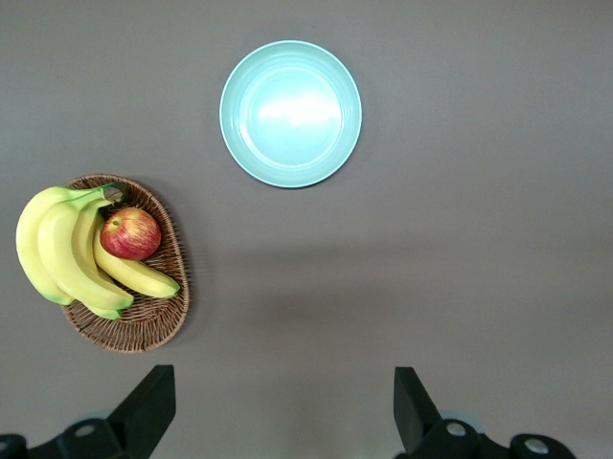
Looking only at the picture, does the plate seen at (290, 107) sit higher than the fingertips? Yes.
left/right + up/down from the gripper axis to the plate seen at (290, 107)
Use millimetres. Left by 17 mm, up by 209 mm.
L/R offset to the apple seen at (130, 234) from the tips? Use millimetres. Left by 238 mm.
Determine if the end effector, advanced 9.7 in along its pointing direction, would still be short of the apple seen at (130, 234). Yes.
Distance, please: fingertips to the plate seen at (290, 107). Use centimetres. About 43.7 cm.
